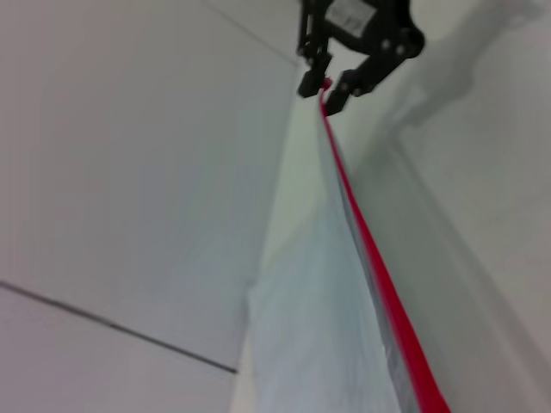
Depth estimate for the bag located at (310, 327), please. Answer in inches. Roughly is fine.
15
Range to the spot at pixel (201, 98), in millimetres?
518
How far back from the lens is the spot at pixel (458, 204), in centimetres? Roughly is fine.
31
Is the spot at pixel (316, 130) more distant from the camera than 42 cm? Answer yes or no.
Yes.
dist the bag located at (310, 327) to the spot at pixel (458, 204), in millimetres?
142
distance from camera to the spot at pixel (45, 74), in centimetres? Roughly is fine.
42
